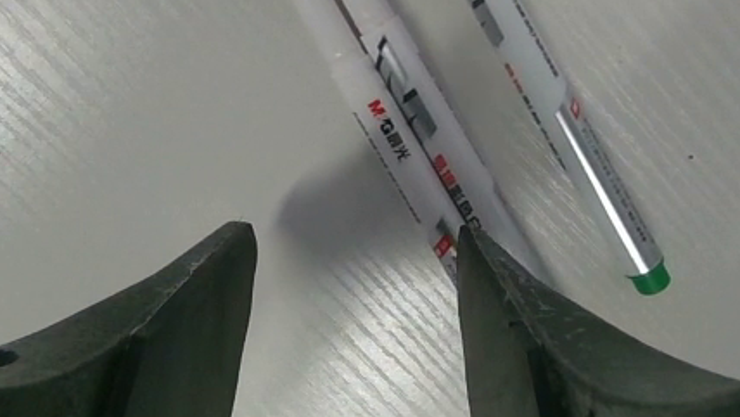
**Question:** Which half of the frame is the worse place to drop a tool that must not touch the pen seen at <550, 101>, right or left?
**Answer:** right

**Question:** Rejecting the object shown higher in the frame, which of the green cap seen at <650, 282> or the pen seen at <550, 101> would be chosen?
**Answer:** the green cap

